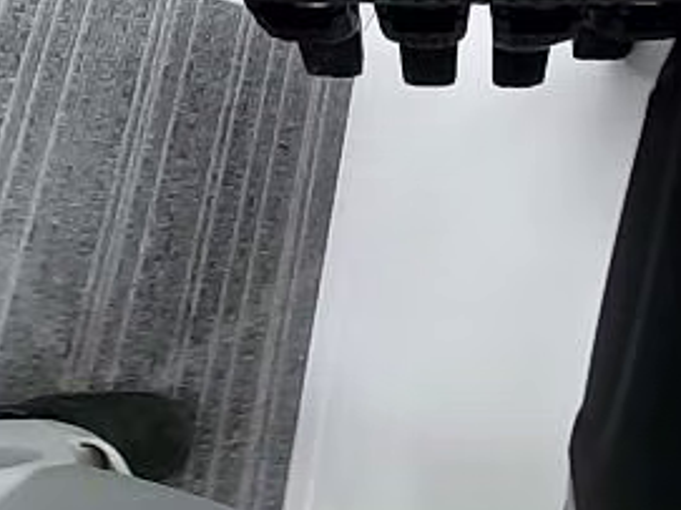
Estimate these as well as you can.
Which has the lower depth value, the surface at (345, 350) or the surface at (81, 360)?
[A] the surface at (81, 360)
[B] the surface at (345, 350)

B

what is distance of the surface at (262, 300) to the camera
[A] 365 millimetres
[B] 624 millimetres

B

So how far away from us is the surface at (177, 169) in this picture?
[A] 625 millimetres
[B] 1624 millimetres
[C] 1008 millimetres

A

What's the distance from my viewpoint to the surface at (154, 358)?
[A] 601 millimetres
[B] 96 millimetres
[C] 176 millimetres
[D] 326 millimetres

A

